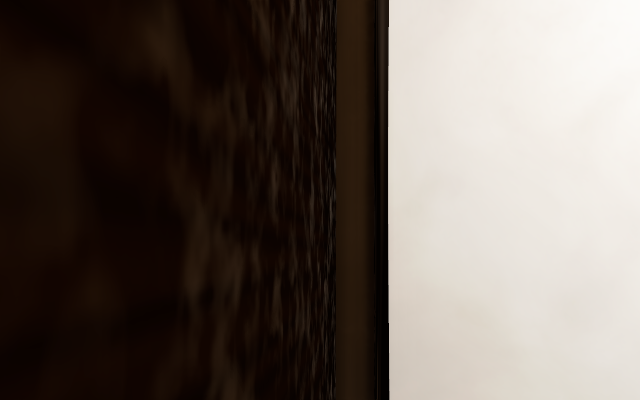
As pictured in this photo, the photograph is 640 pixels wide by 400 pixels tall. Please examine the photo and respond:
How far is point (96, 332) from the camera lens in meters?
0.169

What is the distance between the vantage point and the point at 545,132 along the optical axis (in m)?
1.204

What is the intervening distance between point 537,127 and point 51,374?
122.8 centimetres

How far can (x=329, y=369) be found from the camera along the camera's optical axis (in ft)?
3.452

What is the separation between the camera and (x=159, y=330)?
21.9 cm

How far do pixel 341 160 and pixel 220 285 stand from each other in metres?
0.961

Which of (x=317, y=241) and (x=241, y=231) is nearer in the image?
(x=241, y=231)

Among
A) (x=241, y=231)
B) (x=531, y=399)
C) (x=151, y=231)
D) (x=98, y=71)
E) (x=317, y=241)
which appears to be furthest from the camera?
(x=531, y=399)

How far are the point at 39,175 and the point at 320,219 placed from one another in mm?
743

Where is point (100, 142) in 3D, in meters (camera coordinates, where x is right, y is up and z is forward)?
(-0.072, 0.019, 0.172)

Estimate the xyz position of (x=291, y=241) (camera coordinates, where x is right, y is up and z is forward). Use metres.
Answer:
(-0.031, -0.045, 0.569)

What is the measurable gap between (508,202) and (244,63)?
0.978 metres

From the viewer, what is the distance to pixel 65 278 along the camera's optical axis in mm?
152

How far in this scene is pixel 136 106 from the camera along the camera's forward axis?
19.8cm

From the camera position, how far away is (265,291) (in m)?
0.432

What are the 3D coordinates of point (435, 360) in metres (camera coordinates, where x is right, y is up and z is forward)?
(0.266, -0.370, 1.202)

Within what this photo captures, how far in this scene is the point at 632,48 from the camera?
3.919ft

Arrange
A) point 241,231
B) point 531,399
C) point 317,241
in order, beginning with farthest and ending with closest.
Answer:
point 531,399, point 317,241, point 241,231

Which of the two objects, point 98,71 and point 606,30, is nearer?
point 98,71

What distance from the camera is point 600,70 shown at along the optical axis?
1.199m

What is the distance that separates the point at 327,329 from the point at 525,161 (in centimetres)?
60.5

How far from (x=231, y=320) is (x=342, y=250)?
91.6cm

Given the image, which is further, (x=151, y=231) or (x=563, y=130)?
(x=563, y=130)
